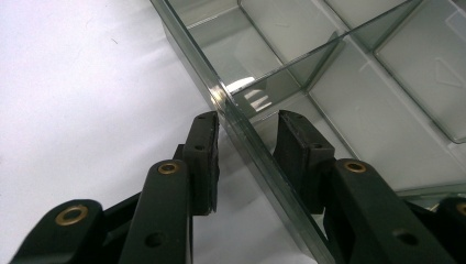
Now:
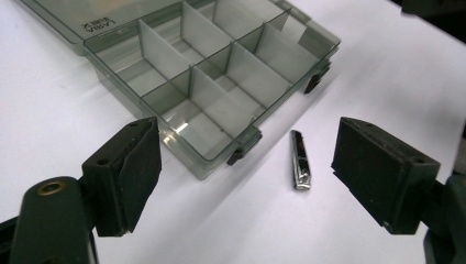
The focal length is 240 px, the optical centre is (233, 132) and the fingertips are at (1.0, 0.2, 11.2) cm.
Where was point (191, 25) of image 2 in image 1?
out of view
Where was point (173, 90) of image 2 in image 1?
[286, 79]
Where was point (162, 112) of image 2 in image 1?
[255, 112]
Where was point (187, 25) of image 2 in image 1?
out of view
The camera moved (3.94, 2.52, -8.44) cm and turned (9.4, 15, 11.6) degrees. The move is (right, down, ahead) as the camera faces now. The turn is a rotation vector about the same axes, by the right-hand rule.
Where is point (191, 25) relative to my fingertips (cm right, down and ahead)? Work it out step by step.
In image 1: out of view, so can't triangulate
Depth ≈ 22.7 cm
Right of the camera = (x − centre x) × depth / focal length = (191 − 233) × 22.7 / 240 = -4.0 cm
Down from the camera = (y − centre y) × depth / focal length = (25 − 132) × 22.7 / 240 = -10.1 cm
From the fingertips = (right, down, depth) − fingertips = (-4.0, -10.1, 22.7) − (1.0, 0.2, 11.2) = (-5.0, -10.3, 11.5) cm
If I closed now, would that point be between the fingertips? no
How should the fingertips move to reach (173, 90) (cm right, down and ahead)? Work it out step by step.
In image 1: (286, 79)
Lens distortion: small
With the camera's turn undone = (286, 79) rotated by (-9.4, -15, -11.6) degrees = (215, 117)
Parallax in x = 215 − 173 = 42 px
Pixels from centre = 215 − 233 = -18 px
Depth = (focal length × move right − pixels from centre × move ahead) / parallax = (240 × 3.94 − (-18) × (-8.44)) / 42 = (945.6 − 151.92) / 42 = 793.68 / 42 = 18.9 cm
Right of the camera = (x − centre x) × depth / focal length = (173 − 233) × 18.9 / 240 = -4.7 cm
Down from the camera = (y − centre y) × depth / focal length = (90 − 132) × 18.9 / 240 = -3.3 cm
From the fingertips = (right, down, depth) − fingertips = (-4.7, -3.3, 18.9) − (1.0, 0.2, 11.2) = (-5.7, -3.5, 7.7) cm
If I closed now, would that point be between the fingertips? no
